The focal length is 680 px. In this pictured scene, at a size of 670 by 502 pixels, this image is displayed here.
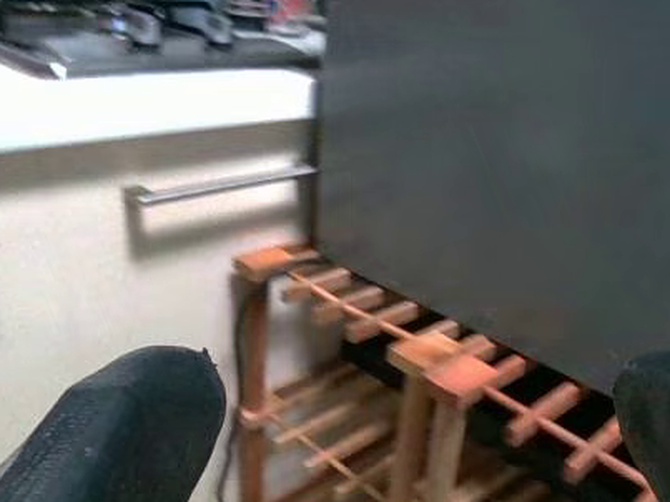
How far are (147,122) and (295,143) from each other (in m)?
0.153

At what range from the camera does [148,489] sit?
0.251 feet

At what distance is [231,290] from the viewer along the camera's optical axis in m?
0.669

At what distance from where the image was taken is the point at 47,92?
0.486m

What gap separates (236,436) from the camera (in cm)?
76.9

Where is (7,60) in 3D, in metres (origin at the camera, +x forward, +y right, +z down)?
(0.569, -0.261, -0.150)

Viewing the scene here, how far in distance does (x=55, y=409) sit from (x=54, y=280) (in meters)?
0.505

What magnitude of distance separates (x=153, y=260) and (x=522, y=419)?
0.335 m

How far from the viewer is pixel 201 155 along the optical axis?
0.594 metres

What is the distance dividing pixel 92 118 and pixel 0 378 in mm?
214

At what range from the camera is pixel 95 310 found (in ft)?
1.891

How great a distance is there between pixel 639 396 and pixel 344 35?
1.856 ft

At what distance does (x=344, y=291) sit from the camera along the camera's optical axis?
2.180 feet

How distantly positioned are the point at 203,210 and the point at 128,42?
0.500ft

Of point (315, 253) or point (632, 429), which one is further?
point (315, 253)

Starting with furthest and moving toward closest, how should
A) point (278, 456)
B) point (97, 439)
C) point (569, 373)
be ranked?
1. point (278, 456)
2. point (569, 373)
3. point (97, 439)

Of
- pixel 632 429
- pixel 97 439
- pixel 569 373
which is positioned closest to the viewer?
pixel 97 439

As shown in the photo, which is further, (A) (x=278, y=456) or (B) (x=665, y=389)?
(A) (x=278, y=456)

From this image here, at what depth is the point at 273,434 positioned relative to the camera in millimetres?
767

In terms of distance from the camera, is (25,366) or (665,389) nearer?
(665,389)

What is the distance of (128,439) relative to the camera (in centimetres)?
7.2

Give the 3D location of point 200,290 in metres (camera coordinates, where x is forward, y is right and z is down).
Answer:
(0.642, -0.125, 0.038)

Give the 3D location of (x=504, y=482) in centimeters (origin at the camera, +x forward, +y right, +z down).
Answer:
(58.5, 15.1, 20.8)
